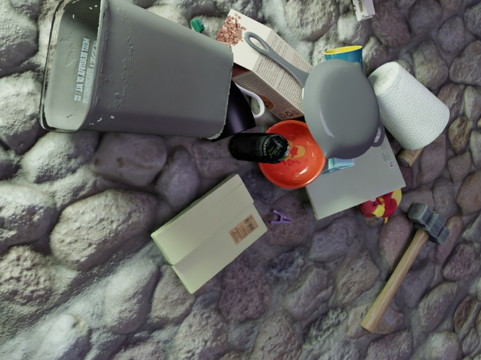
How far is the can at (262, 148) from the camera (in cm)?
93.9
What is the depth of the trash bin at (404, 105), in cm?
115.4
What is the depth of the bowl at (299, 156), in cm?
101.7
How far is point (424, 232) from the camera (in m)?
1.22
